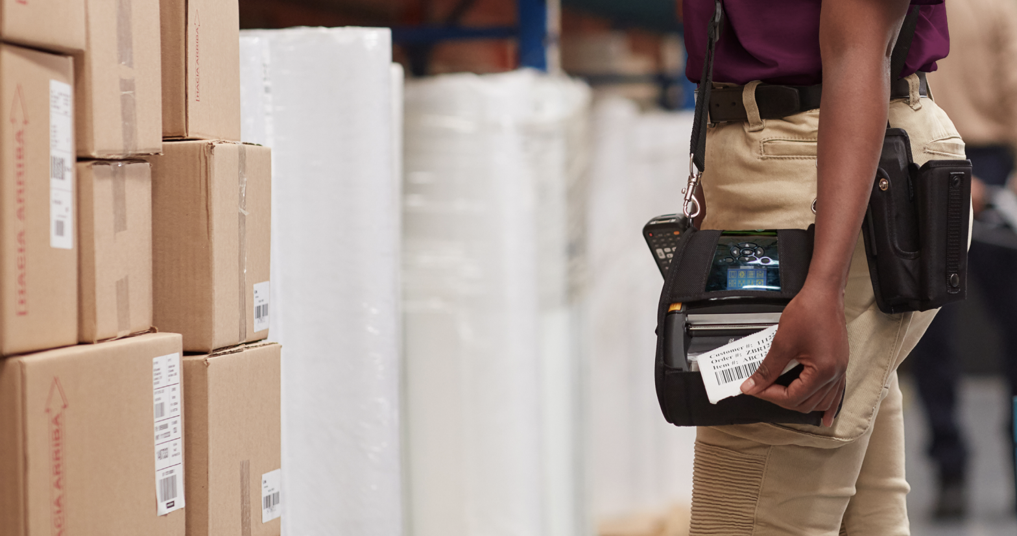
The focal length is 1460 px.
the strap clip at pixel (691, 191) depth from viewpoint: 1.67 m
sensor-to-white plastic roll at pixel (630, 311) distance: 3.49 m
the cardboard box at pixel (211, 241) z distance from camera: 1.83 m
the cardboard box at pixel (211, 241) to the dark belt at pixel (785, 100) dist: 0.73 m
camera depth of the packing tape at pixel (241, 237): 1.92 m
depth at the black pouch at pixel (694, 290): 1.58 m
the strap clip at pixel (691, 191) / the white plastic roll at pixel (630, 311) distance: 1.83 m
